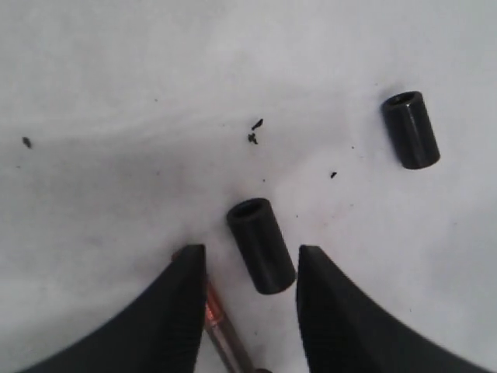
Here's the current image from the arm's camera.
The photo places the black sleeve at a depth of 139 mm.
A ruler laid along the black sleeve would read about 37 mm.
The width across the black sleeve works out to 17 mm.
